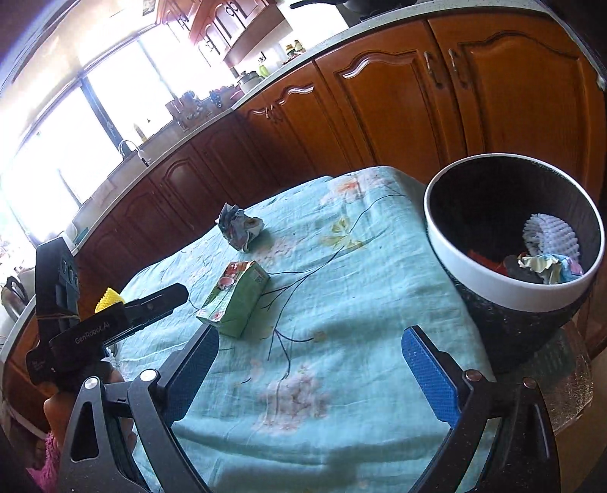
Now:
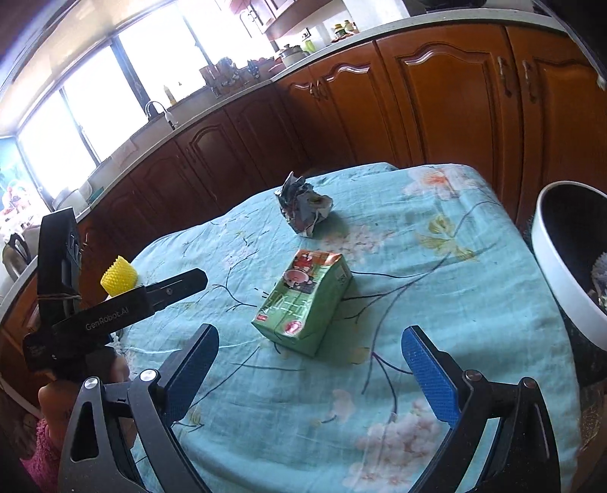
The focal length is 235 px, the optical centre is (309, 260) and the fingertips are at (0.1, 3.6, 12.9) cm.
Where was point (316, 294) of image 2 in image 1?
[234, 291]
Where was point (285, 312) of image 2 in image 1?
[215, 306]
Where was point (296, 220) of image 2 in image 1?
[234, 240]
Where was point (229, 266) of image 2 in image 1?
[192, 283]
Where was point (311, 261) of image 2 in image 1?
[236, 269]
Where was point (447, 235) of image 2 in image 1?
[345, 232]
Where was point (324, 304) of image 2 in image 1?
[243, 298]
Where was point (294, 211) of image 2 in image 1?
[232, 233]
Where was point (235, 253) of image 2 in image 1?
[196, 273]
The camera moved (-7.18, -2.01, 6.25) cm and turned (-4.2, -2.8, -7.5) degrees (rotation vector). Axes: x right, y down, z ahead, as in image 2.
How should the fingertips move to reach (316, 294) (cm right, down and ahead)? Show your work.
In image 1: (234, 291)
Lens distortion: small
Corrected for the turn = (234, 291) rotated by (4.2, 2.8, 7.5) degrees = (245, 264)
Disparity in x = 245 − 316 = -71 px
Pixels from centre = 245 − 309 = -64 px
Depth = (focal length × move right − pixels from centre × move ahead) / disparity = (235 × (-7.18) − (-64) × 6.25) / (-71) = (-1687.3 − (-400)) / (-71) = -1287.3 / (-71) = 18.1 cm
Right of the camera = (x − centre x) × depth / focal length = (316 − 309) × 18.1 / 235 = 0.5 cm
Down from the camera = (y − centre y) × depth / focal length = (294 − 260) × 18.1 / 235 = 2.6 cm
From the fingertips = (right, down, depth) − fingertips = (0.5, 2.6, 18.1) − (0.1, 3.6, 12.9) = (0.4, -1.0, 5.2) cm
Between the fingers? no
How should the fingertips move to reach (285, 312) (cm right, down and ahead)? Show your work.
In image 1: (215, 306)
Lens distortion: too large to triangulate
Estimated depth ≈ 17.3 cm
Right of the camera = (x − centre x) × depth / focal length = (285 − 309) × 17.3 / 235 = -1.8 cm
Down from the camera = (y − centre y) × depth / focal length = (312 − 260) × 17.3 / 235 = 3.8 cm
From the fingertips = (right, down, depth) − fingertips = (-1.8, 3.8, 17.3) − (0.1, 3.6, 12.9) = (-1.9, 0.2, 4.4) cm
Between the fingers? no
